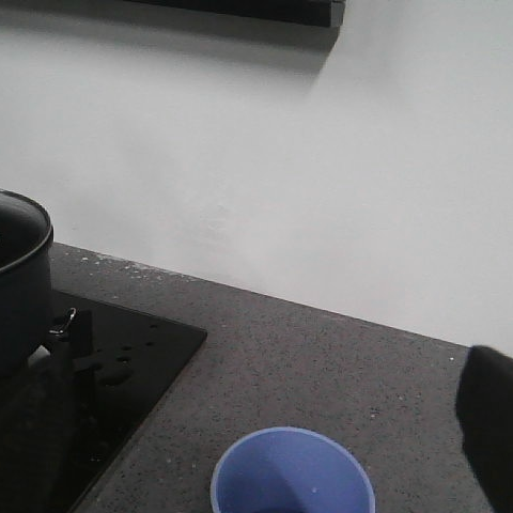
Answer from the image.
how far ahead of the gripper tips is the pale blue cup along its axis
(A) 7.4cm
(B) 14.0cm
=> (B)
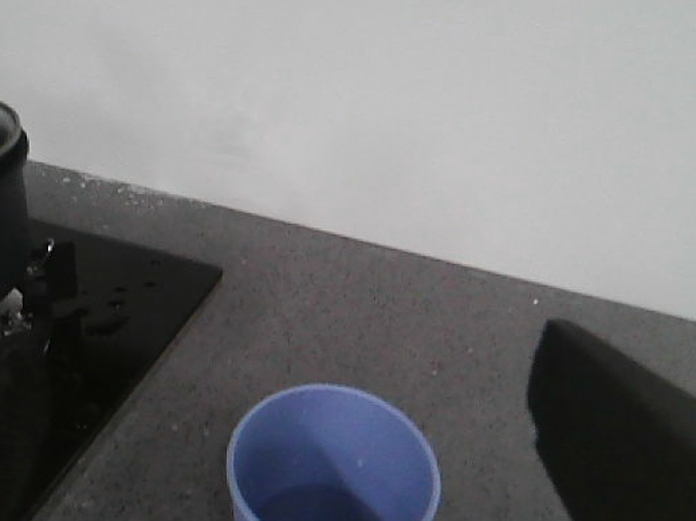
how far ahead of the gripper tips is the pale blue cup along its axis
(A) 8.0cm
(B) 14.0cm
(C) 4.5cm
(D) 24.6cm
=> (B)
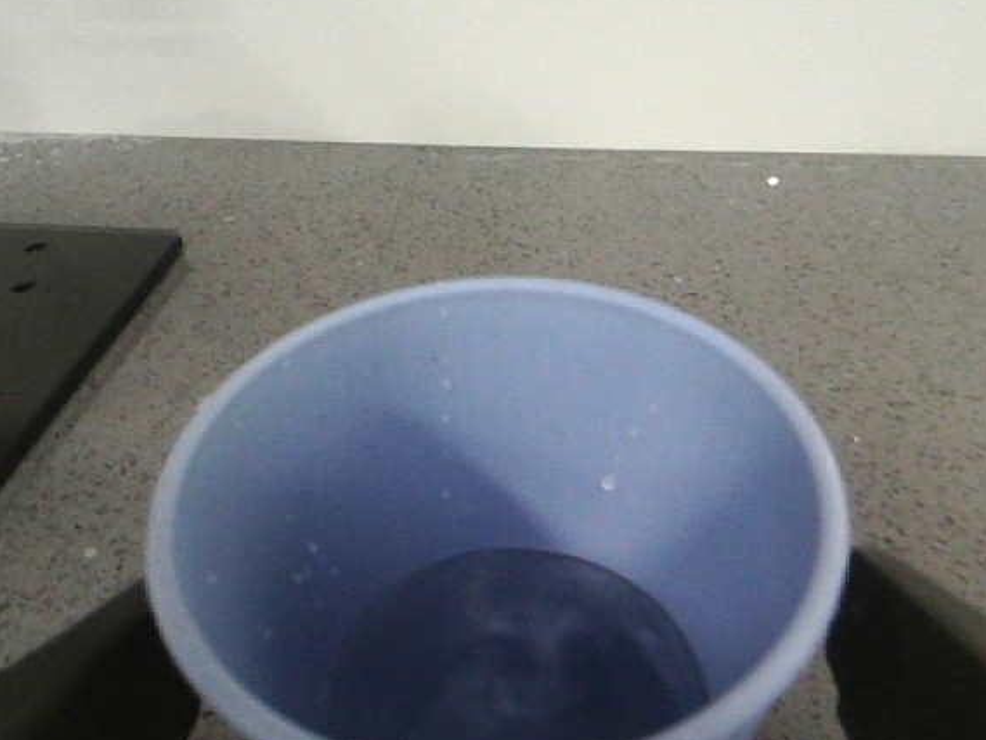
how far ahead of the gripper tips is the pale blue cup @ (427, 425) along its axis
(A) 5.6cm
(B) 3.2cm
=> (B)
